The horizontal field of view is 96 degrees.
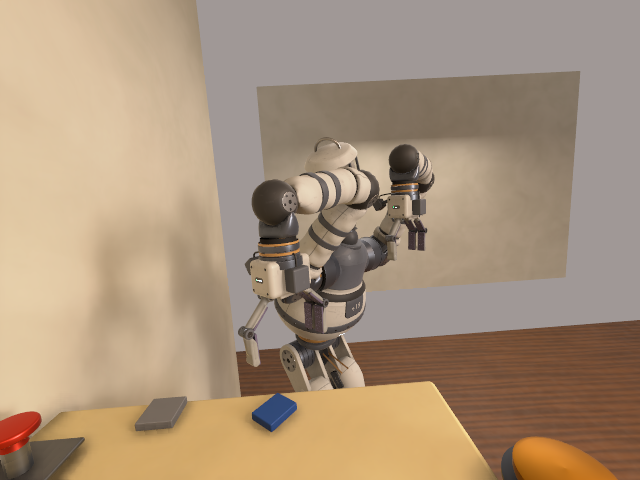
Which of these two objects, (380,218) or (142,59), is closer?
(142,59)

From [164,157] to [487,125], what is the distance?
3584 millimetres

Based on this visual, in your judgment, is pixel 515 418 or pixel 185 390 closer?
pixel 185 390

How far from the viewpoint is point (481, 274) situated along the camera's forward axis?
361.1 cm

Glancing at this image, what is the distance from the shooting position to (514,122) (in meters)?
3.347

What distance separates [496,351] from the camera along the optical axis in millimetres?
2129

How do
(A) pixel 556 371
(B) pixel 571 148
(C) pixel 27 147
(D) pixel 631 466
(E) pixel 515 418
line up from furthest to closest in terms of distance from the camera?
1. (B) pixel 571 148
2. (A) pixel 556 371
3. (E) pixel 515 418
4. (D) pixel 631 466
5. (C) pixel 27 147

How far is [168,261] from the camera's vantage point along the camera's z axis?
95.1 cm

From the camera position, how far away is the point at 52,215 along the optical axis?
0.532 metres

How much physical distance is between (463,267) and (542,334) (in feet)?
4.362

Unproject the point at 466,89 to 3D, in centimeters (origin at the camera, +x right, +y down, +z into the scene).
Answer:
(166.9, -171.4, 326.9)

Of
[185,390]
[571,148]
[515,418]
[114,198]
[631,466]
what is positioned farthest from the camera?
[571,148]

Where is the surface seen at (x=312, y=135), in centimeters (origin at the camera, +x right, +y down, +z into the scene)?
(-8.6, -119.2, 327.3)

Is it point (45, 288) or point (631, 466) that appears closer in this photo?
point (45, 288)

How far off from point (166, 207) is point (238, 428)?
75.4 centimetres

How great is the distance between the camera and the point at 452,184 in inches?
134.85

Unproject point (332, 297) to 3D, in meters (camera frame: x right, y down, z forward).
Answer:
(0.037, 0.170, 0.848)

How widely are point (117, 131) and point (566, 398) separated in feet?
7.938

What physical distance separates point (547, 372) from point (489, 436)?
78.8 centimetres

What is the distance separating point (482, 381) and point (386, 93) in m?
2.932

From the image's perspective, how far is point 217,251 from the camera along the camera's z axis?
4.770ft

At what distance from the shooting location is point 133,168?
79.2 centimetres

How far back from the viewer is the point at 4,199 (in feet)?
1.475
